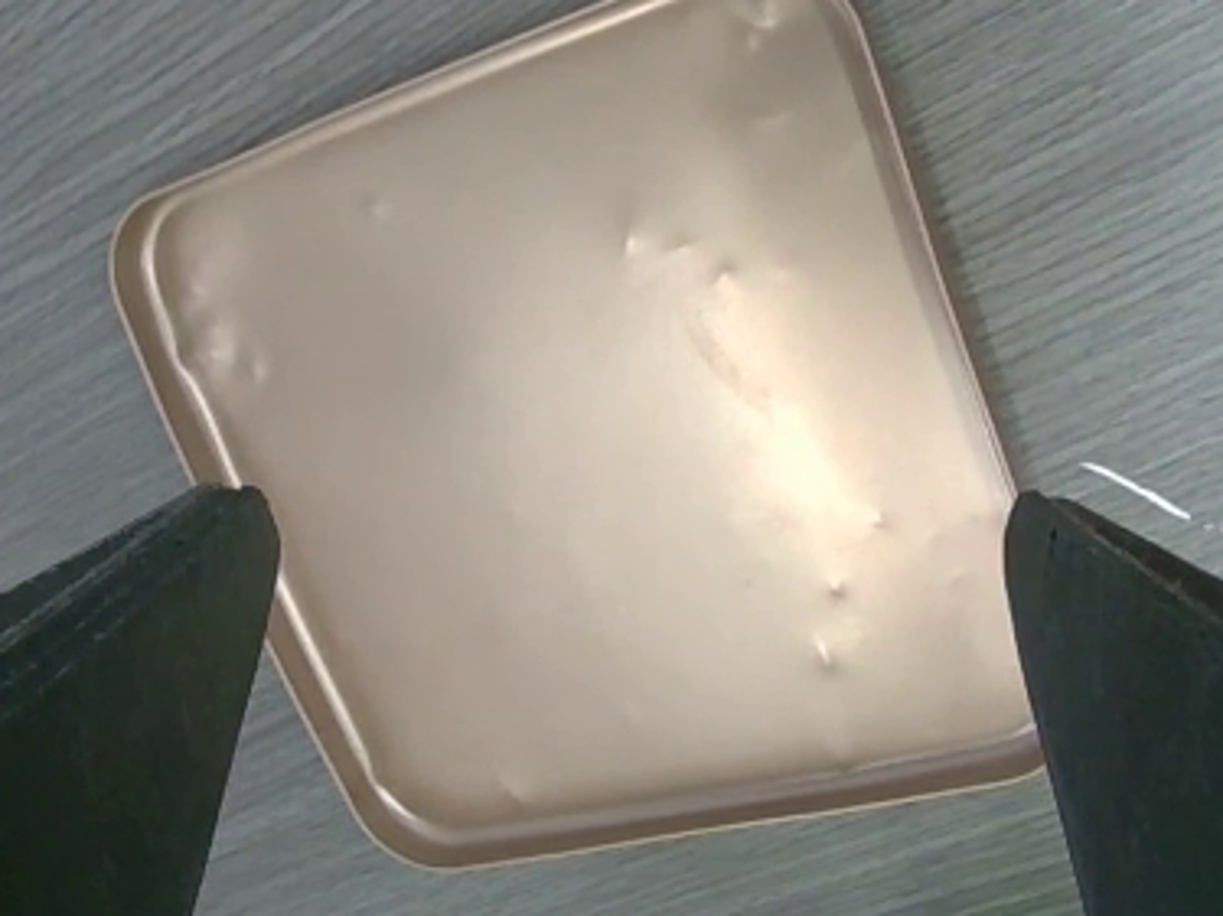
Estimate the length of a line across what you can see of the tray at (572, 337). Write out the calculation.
Physical size ≈ 18.9 cm
Opposite edges: (456, 66), (709, 823)
Size in the image = √((709 − 456)² + (823 − 66)²) = 798 px
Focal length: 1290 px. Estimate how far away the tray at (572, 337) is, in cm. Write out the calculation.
Distance = focal length × physical size ÷ size in the image = 1290 × 18.9 ÷ 798 = 30.6 cm
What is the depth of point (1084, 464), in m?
0.26
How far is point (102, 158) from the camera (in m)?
0.30
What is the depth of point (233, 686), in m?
0.14
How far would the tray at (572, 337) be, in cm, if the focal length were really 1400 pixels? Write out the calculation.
Distance = focal length × physical size ÷ size in the image = 1400 × 18.9 ÷ 798 = 33.2 cm
